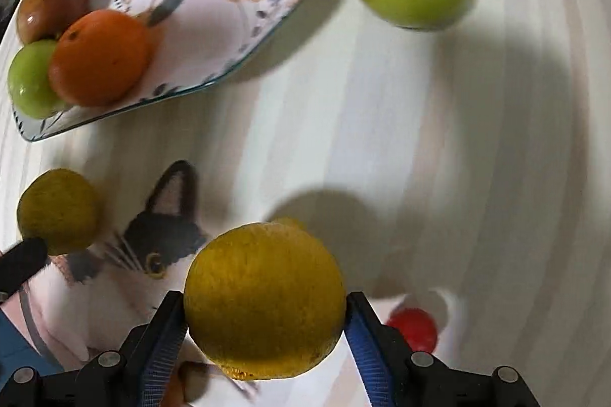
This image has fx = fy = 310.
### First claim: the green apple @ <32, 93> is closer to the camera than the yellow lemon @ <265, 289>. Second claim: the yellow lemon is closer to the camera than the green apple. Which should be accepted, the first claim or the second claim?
the second claim

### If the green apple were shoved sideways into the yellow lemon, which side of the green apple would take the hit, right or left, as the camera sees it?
right

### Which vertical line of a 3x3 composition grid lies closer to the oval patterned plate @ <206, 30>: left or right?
left

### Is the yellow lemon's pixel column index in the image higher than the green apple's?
yes

